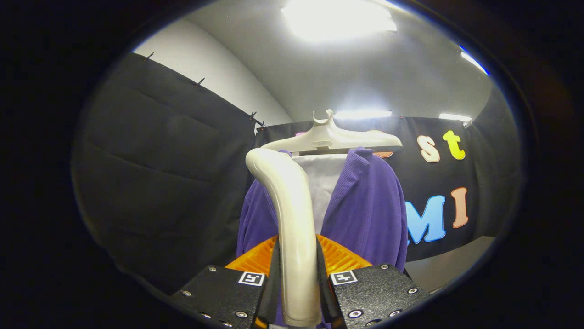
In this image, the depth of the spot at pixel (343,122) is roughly 41.1 inches.
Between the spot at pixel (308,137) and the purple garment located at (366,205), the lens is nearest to the purple garment located at (366,205).
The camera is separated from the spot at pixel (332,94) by 87.1 inches.
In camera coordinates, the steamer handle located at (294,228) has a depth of 4.3 inches.
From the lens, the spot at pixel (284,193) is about 4.9 inches away.
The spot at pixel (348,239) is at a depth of 8.7 inches.
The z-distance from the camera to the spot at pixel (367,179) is 10.3 inches.
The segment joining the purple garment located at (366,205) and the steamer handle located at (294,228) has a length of 7.3 inches.
